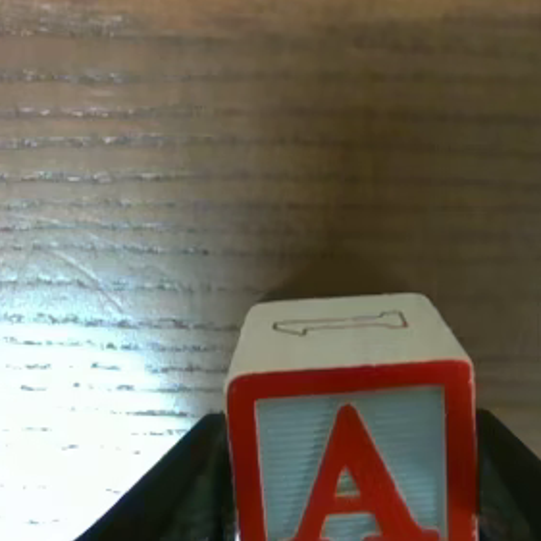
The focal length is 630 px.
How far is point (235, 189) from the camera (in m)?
0.099
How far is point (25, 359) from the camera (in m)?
0.101
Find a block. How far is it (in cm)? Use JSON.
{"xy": [351, 368], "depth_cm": 7.5}
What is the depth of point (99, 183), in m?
0.097
